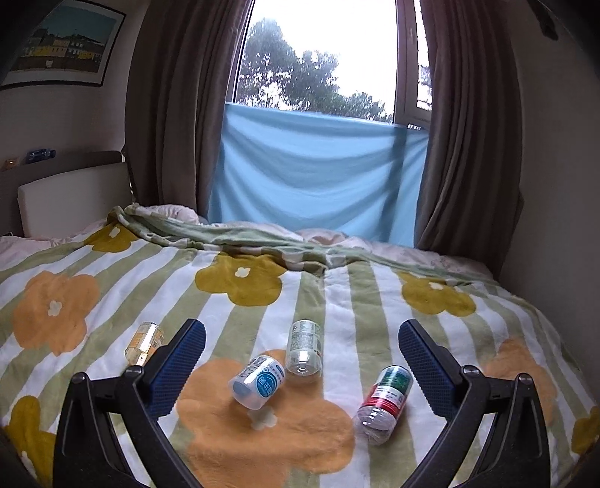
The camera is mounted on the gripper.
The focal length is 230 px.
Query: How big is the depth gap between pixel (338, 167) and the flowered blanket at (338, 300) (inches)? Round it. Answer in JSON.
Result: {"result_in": 20}
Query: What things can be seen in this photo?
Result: A bed with a flowered, striped cover, four small cans or bottles, a two-fingered gripper, a window with dark curtains and a blue cloth, and a framed picture.
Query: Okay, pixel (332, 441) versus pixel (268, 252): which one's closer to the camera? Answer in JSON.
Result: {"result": "pixel (332, 441)"}
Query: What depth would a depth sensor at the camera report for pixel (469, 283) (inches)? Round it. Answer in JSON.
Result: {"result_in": 25}
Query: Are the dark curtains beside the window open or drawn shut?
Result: Open
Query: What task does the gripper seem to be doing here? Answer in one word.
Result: Grasping
